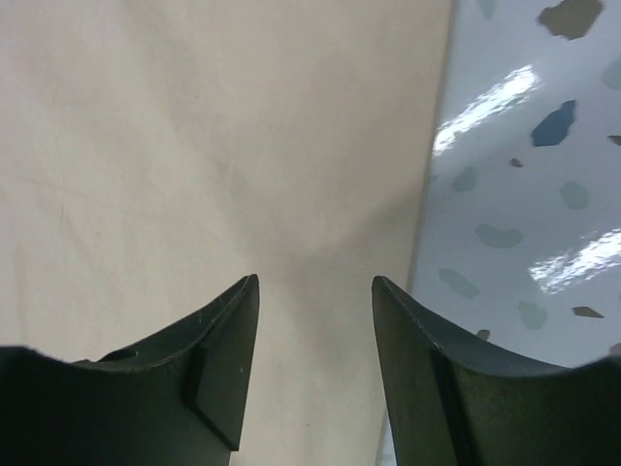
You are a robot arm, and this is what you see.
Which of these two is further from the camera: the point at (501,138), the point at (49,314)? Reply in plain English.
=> The point at (49,314), by depth.
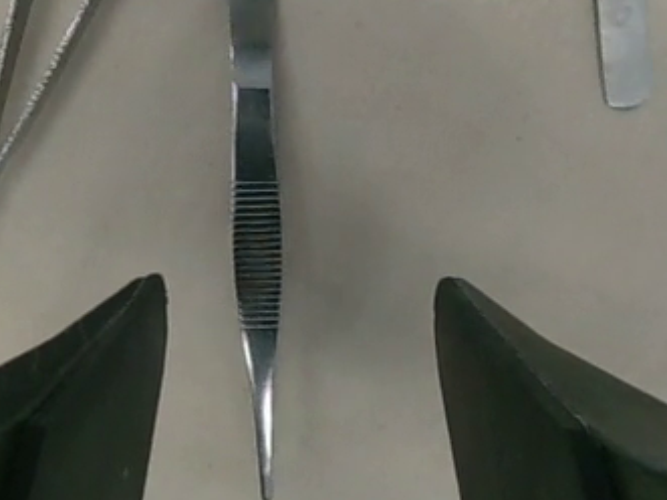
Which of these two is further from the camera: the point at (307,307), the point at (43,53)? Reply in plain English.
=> The point at (307,307), by depth.
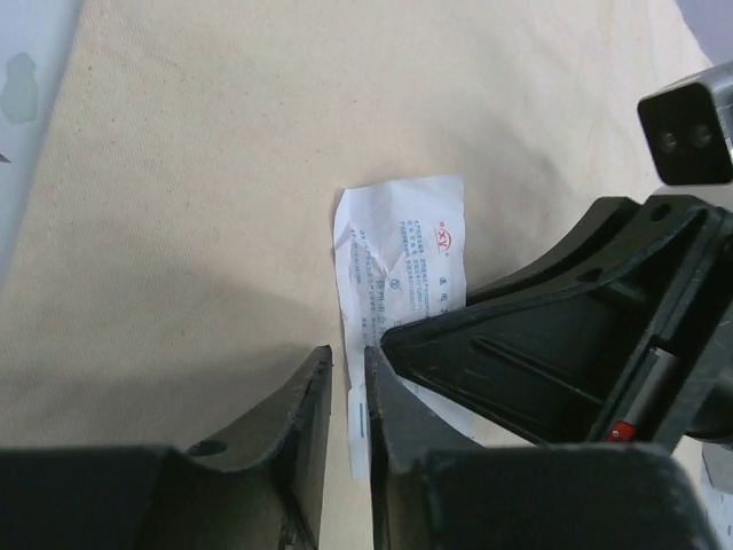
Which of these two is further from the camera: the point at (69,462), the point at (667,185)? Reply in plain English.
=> The point at (667,185), by depth.
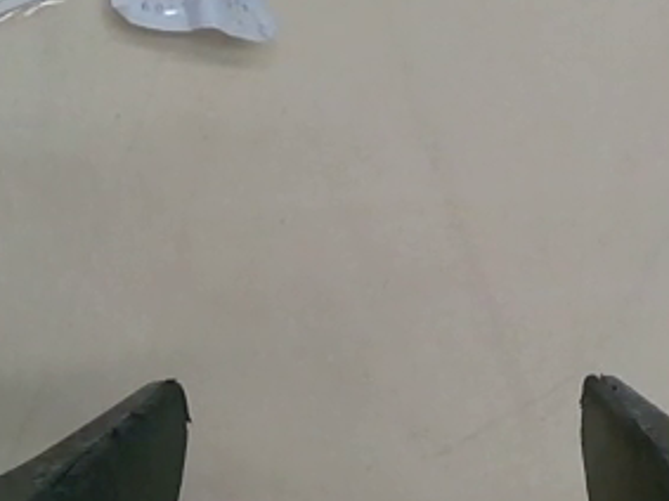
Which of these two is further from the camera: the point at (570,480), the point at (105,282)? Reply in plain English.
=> The point at (570,480), by depth.
